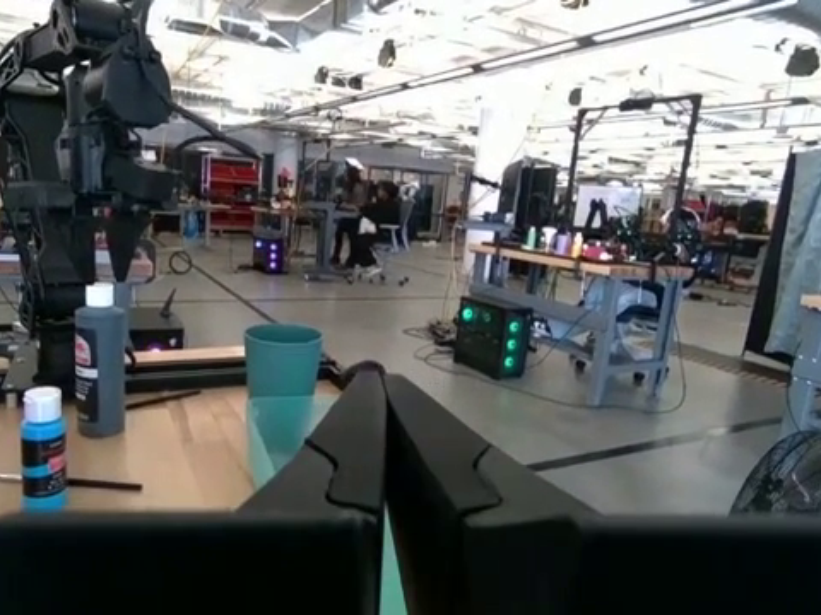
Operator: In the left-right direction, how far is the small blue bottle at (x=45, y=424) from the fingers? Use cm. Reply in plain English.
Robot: The side-to-side move that centers the gripper on the small blue bottle at (x=45, y=424) is 24.1 cm left.
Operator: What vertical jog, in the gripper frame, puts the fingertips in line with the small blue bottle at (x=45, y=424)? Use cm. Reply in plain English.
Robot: The up/down offset of the small blue bottle at (x=45, y=424) from the tool axis, in the gripper's frame, is 19.0 cm down.
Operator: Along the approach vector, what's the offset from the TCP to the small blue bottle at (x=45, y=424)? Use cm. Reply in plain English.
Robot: The axial distance from the jaws to the small blue bottle at (x=45, y=424) is 28.2 cm.
